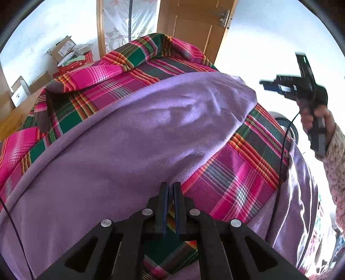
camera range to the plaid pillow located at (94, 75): 19 cm
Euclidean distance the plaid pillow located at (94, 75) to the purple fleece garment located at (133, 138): 16 cm
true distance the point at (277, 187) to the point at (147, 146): 20 cm
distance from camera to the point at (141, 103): 18 cm
